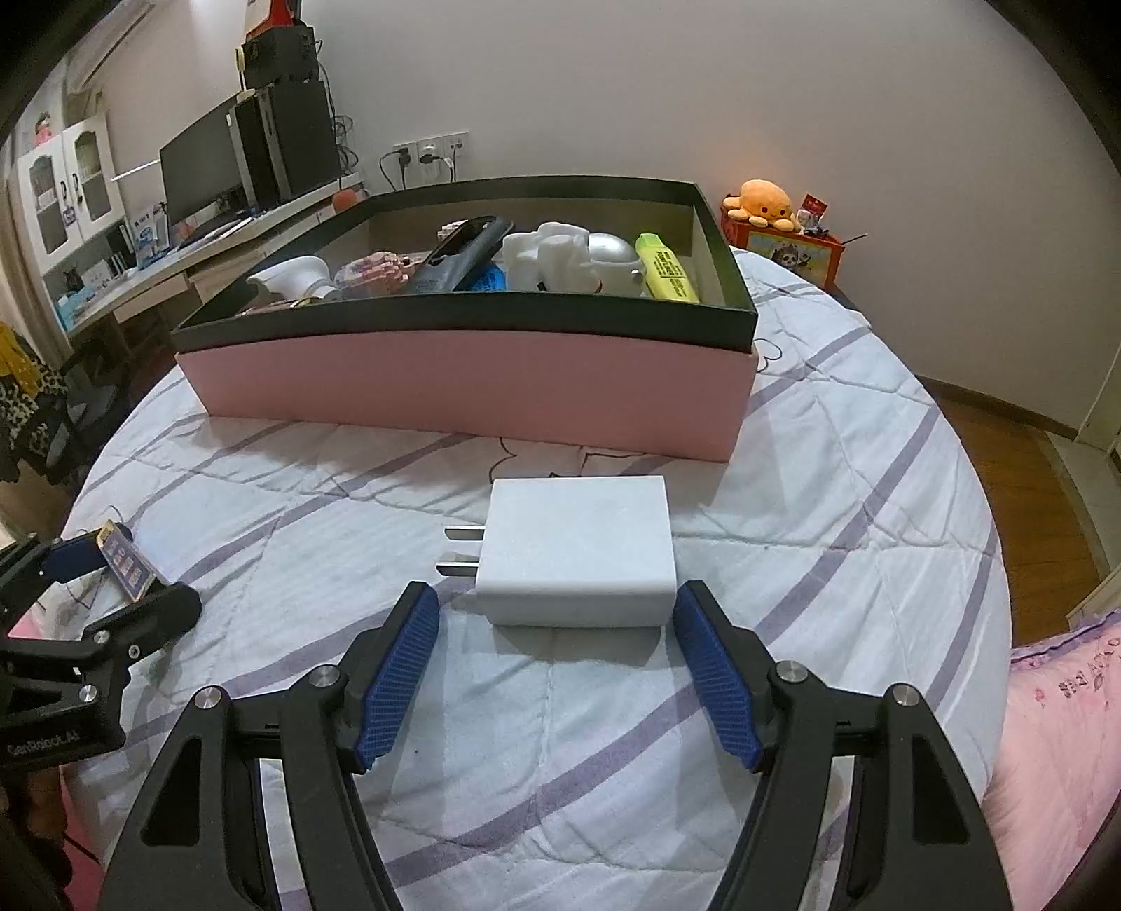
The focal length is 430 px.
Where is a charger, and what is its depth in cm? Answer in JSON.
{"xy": [574, 551], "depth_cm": 10.5}
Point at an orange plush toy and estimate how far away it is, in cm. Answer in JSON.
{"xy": [761, 204], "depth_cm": 83.1}
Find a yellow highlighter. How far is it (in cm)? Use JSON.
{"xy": [667, 279], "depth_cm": 22.0}
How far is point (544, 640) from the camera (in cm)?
11.0
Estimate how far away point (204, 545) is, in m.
0.134
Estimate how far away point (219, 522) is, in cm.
14.2
